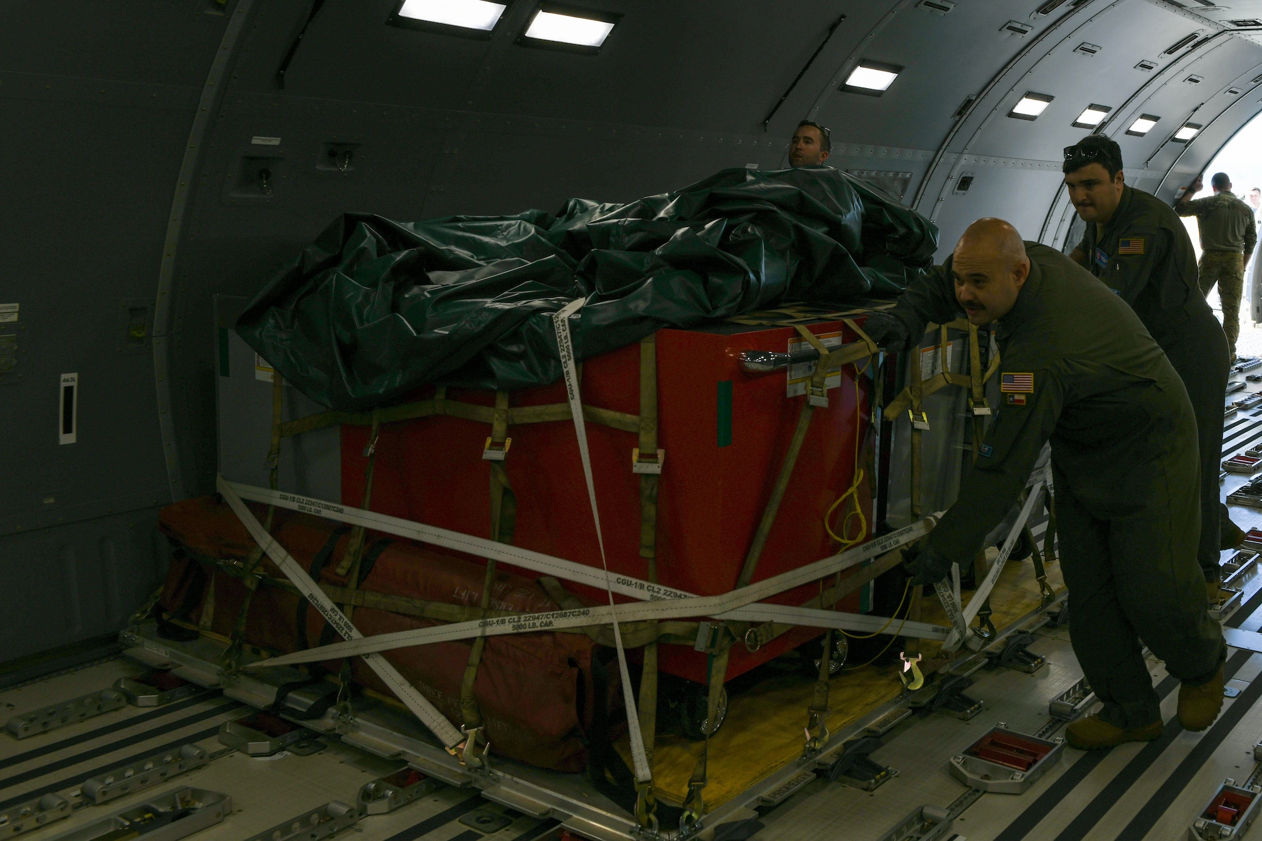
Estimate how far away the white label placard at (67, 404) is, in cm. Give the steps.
Edges: (68, 372), (67, 443)
Physical size ~ 28.4 cm
Size in pixels = sqrt((68 - 67)**2 + (443 - 372)**2) = 71 px
Focal length ~ 1090 px
Distance = focal length * physical size / size in pixels = 1090 * 28.4 / 71 = 436.0 cm
